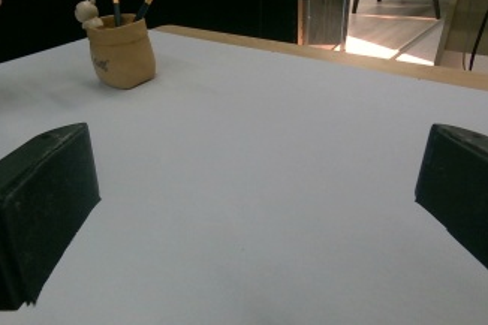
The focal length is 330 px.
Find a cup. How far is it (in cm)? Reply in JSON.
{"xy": [123, 60], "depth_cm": 39.2}
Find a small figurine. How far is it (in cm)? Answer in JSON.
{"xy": [86, 11], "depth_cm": 38.6}
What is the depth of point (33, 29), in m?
1.093
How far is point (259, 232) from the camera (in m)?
0.199
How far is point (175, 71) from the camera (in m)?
0.451
